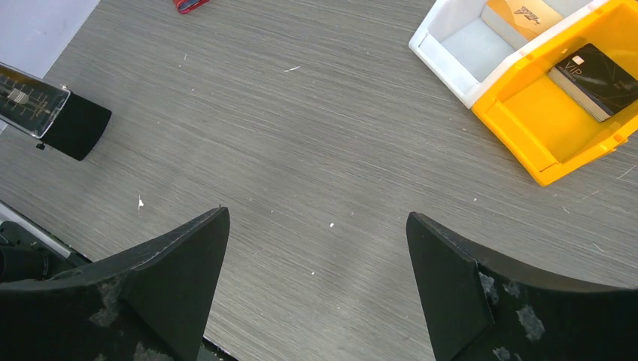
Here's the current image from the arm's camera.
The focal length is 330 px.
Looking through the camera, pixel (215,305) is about 40 centimeters away.
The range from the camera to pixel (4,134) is 55 centimeters.
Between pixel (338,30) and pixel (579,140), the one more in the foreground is pixel (579,140).
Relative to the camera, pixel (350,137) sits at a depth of 44 centimeters.
